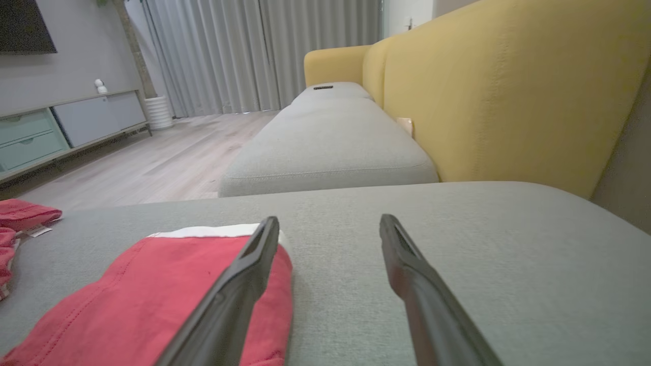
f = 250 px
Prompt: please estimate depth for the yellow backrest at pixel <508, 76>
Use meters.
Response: 0.43

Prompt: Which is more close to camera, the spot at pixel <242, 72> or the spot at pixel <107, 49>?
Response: spot at pixel <107, 49>

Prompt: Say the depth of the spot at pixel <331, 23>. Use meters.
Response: 3.10

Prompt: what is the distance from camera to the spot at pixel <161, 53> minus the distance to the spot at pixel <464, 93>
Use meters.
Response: 2.78

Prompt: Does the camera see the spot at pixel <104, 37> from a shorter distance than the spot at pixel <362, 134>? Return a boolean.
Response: False

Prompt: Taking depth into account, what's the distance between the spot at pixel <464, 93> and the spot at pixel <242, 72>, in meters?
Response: 3.58

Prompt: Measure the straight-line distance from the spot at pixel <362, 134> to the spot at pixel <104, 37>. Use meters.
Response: 3.38

